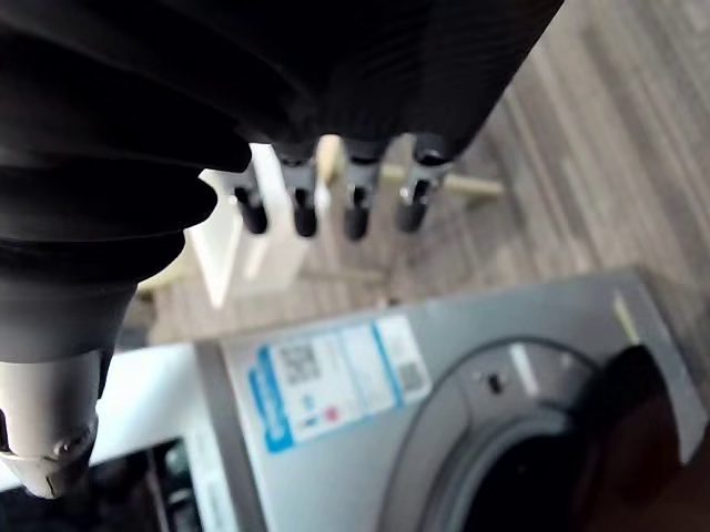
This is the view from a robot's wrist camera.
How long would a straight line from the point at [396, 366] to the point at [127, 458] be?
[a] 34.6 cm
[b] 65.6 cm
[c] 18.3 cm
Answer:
c
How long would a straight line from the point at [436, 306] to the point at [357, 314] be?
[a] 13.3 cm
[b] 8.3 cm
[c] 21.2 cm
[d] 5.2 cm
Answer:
b
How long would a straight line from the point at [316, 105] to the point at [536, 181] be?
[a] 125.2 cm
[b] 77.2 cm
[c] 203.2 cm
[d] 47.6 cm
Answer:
b
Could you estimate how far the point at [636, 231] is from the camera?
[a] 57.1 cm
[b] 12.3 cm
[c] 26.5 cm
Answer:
a
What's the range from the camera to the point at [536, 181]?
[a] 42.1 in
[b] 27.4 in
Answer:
b
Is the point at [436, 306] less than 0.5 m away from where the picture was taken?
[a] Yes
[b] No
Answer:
a
